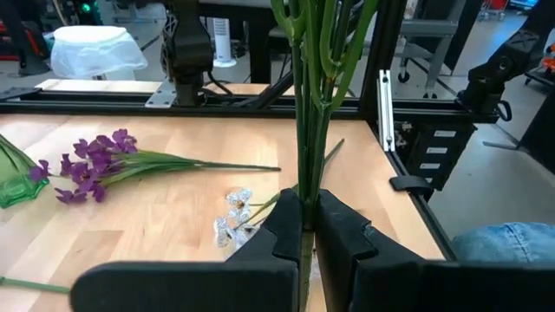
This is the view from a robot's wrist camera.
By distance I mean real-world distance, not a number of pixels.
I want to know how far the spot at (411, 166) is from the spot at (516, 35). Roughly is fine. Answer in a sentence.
The estimated distance from the spot at (516, 35) to the spot at (411, 166) is 304 mm.
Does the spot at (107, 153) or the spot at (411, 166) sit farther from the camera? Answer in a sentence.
Given the spot at (107, 153) and the spot at (411, 166), the farther one from the lens is the spot at (411, 166).
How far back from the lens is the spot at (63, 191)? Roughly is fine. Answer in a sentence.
In this image, the depth of the spot at (63, 191) is roughly 363 mm.
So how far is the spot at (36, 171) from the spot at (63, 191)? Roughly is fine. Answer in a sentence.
Measured point to point, the spot at (36, 171) and the spot at (63, 191) are 41 mm apart.
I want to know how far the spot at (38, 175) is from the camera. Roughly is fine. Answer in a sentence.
From the lens, the spot at (38, 175) is about 335 mm away.
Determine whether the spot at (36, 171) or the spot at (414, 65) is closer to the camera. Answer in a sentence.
Between the spot at (36, 171) and the spot at (414, 65), the one closer to the camera is the spot at (36, 171).
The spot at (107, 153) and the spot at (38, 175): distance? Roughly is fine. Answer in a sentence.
The spot at (107, 153) and the spot at (38, 175) are 77 mm apart.
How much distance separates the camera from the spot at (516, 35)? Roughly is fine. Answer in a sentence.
The spot at (516, 35) appears at a camera distance of 501 mm.
